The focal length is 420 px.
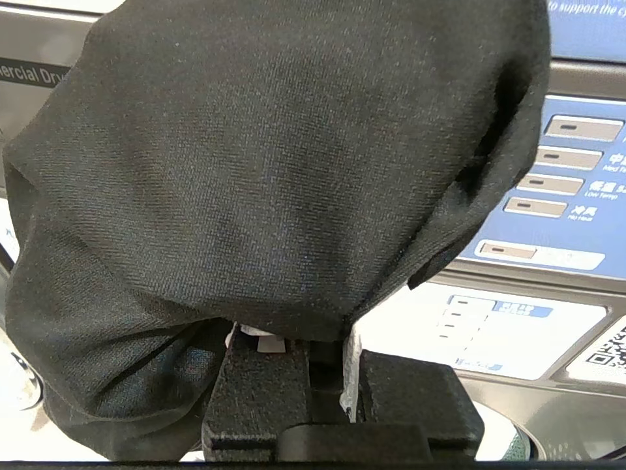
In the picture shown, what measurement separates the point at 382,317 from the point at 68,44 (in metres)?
0.26

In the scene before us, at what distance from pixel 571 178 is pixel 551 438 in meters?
0.35

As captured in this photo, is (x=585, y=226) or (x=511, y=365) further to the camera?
(x=511, y=365)

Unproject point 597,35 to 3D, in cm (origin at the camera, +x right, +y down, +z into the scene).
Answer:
(10.1, -7.1, 15.8)

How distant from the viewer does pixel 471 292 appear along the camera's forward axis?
27.5 centimetres

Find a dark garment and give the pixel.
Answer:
(267, 175)

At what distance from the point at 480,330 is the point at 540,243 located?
3.73 inches

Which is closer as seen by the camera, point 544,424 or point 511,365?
point 511,365

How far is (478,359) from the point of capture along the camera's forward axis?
1.105 ft

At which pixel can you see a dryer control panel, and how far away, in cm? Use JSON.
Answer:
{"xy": [600, 188], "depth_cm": 20.5}

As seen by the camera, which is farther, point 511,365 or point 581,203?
point 511,365

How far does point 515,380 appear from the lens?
35.5 centimetres

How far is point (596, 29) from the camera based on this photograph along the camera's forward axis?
15.6 centimetres

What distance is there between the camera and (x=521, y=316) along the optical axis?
11.34 inches

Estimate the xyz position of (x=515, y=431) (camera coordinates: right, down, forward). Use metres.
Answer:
(0.204, 0.199, 0.442)

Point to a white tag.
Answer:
(271,344)

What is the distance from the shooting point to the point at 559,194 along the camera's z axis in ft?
0.69

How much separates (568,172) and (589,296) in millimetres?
105

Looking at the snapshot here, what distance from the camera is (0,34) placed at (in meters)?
0.20

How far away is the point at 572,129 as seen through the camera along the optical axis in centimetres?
18.5
